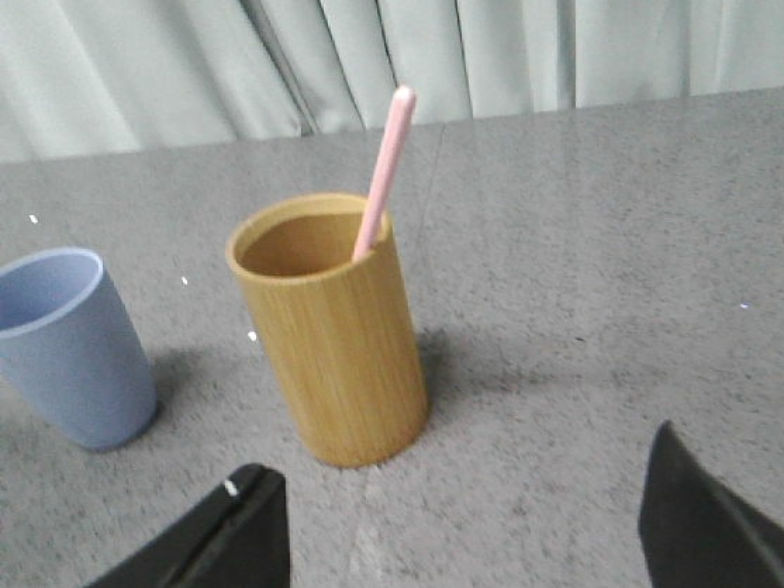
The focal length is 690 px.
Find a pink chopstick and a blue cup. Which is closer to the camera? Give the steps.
Pink chopstick: pixel (404, 96), depth ≈ 26.0 cm
Blue cup: pixel (73, 356), depth ≈ 38.0 cm
Compare the depths: 26.0 < 38.0
Closer to the camera: pink chopstick
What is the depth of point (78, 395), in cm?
39.5
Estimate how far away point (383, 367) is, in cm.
35.6
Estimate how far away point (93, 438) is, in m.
0.422
